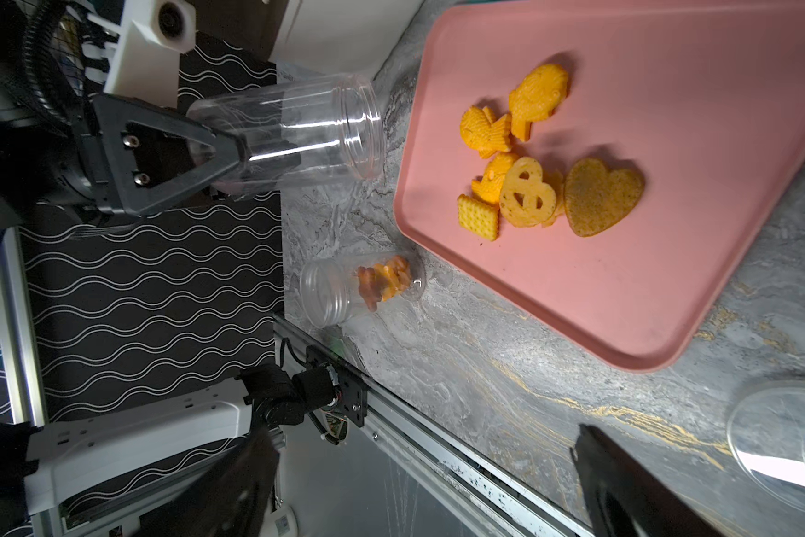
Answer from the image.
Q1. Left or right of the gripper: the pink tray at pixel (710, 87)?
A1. right

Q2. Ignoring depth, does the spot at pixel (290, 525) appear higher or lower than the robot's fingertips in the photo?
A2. lower

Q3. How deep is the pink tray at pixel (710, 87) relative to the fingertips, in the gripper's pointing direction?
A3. about 5.9 in

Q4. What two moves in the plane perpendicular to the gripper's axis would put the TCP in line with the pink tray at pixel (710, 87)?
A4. 6.6 in right, then 3.8 in up

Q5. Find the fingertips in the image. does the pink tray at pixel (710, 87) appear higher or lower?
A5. higher

